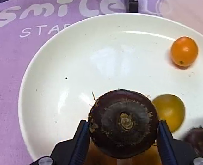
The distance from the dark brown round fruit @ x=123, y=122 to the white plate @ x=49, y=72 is 13.7 centimetres.
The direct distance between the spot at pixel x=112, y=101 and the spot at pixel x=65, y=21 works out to 21.6 centimetres.
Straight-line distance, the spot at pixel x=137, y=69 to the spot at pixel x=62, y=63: 9.4 centimetres.
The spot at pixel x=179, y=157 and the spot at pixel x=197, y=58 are 19.8 centimetres apart.
